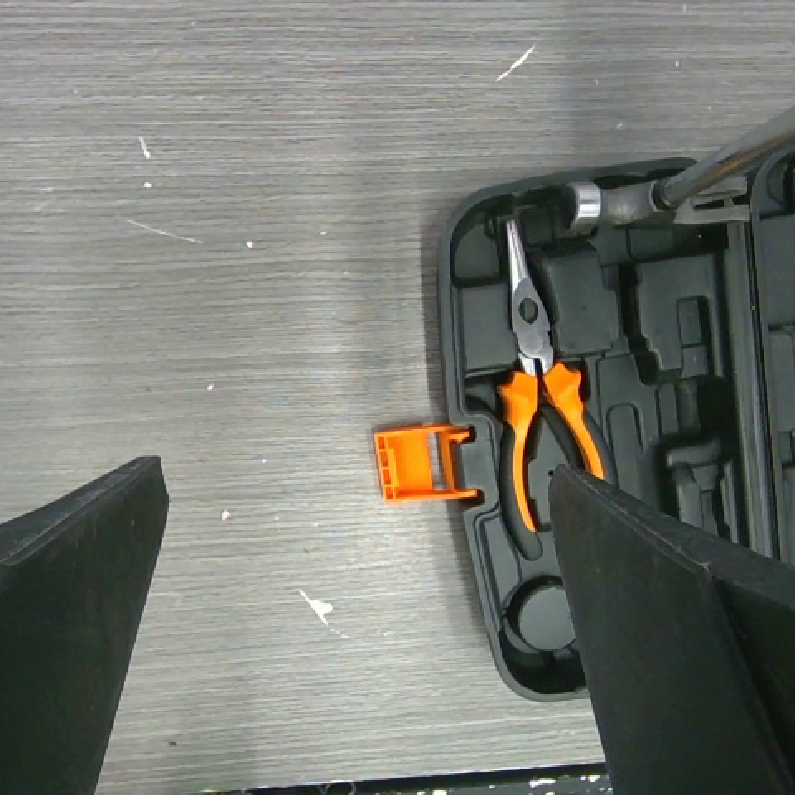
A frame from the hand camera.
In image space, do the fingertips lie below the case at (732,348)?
yes
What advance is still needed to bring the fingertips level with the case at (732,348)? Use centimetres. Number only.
13.4
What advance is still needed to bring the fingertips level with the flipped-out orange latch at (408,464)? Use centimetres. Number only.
10.1
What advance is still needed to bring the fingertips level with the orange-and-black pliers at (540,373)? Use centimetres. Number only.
12.7
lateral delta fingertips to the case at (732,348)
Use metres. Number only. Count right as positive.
0.180
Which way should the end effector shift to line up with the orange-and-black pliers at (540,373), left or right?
right
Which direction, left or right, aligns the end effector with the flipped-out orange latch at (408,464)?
right
